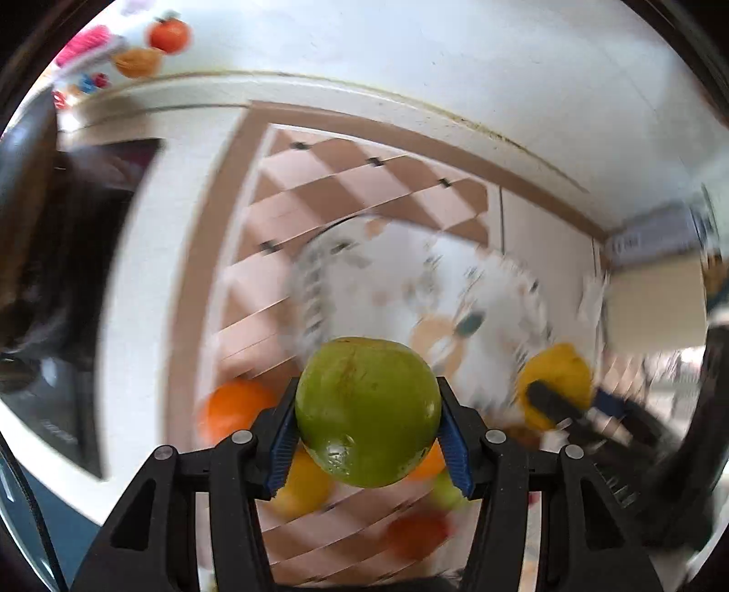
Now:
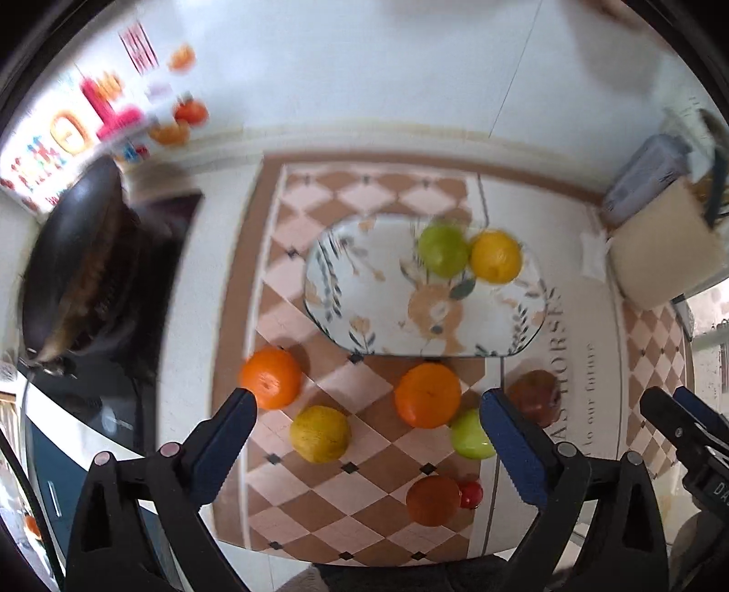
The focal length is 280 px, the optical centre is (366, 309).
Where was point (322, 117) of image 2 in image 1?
[340, 72]
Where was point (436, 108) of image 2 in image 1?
[483, 101]
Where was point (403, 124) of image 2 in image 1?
[436, 106]
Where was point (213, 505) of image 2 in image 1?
hidden
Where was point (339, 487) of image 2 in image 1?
[312, 522]
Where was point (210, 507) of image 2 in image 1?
hidden
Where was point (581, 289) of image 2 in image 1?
[573, 333]
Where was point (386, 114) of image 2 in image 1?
[421, 89]
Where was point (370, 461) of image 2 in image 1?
[346, 500]
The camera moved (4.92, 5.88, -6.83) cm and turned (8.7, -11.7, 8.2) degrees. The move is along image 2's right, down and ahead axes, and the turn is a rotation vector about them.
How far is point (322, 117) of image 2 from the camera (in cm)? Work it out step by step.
In image 1: (340, 72)
Lens distortion: too large to triangulate
Depth by eye ≈ 32.5 cm
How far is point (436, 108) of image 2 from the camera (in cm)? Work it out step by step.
In image 1: (483, 101)
Lens distortion: too large to triangulate
Depth by eye ≈ 29.9 cm
